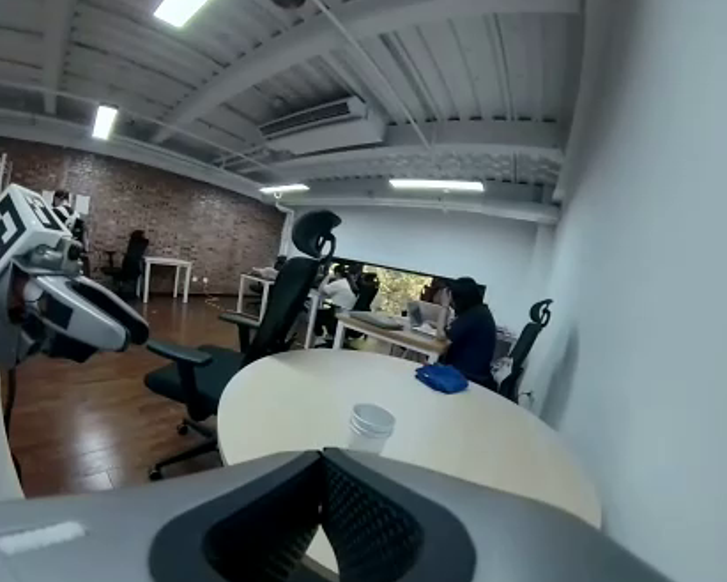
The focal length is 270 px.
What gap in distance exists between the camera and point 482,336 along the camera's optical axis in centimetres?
152.6

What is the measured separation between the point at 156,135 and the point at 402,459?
497.7 cm

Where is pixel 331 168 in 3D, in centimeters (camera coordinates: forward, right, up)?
(400.7, -45.5, 190.9)

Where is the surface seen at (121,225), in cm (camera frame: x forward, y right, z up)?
(334.9, -395.4, 121.7)

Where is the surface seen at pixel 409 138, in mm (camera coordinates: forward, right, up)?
(2593, 495, 1546)

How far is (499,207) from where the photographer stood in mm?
3013

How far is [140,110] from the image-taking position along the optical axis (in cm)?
246.2

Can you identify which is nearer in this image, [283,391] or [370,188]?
[283,391]

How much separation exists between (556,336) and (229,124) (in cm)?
414.2

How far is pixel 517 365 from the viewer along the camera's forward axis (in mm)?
1492

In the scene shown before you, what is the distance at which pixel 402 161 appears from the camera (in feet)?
11.123

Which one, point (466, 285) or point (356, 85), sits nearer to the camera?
point (466, 285)

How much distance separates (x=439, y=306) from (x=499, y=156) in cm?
189.6

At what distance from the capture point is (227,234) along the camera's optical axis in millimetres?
4890

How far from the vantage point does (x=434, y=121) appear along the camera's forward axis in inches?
97.10

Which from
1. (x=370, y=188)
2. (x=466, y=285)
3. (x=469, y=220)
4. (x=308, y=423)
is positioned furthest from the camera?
(x=370, y=188)

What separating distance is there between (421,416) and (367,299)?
2.411 meters

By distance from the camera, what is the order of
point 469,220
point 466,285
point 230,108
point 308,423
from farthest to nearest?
1. point 469,220
2. point 230,108
3. point 466,285
4. point 308,423

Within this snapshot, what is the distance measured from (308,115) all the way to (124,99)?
2.429 meters

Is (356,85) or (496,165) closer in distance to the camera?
(356,85)

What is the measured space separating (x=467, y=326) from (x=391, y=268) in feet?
8.212

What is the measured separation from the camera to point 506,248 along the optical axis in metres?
3.196

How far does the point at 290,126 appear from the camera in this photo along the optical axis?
2568 millimetres
